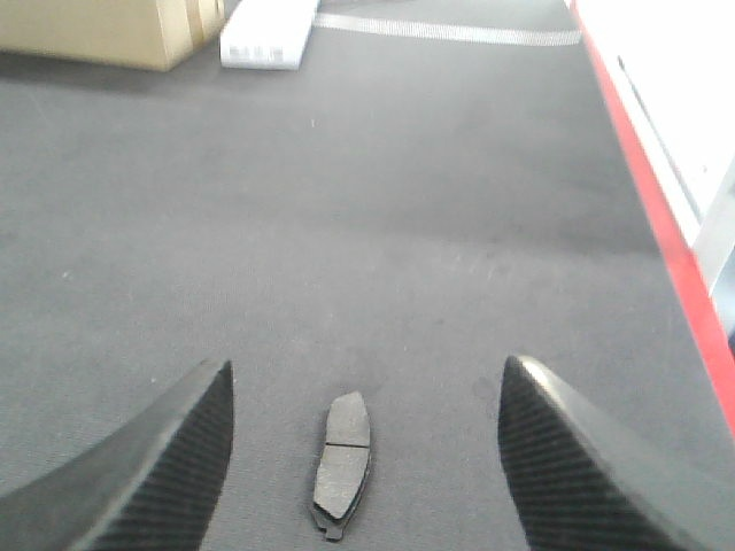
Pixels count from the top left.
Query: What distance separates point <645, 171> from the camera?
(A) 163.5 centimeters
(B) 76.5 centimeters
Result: (B) 76.5 centimeters
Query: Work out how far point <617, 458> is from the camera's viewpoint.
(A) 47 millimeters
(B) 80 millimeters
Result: (B) 80 millimeters
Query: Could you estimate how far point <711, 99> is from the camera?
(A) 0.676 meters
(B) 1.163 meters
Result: (A) 0.676 meters
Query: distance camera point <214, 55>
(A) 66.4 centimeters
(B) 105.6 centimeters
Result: (B) 105.6 centimeters
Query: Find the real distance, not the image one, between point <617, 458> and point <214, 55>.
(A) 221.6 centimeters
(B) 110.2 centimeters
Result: (B) 110.2 centimeters
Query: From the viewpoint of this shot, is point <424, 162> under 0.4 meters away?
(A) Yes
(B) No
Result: (B) No
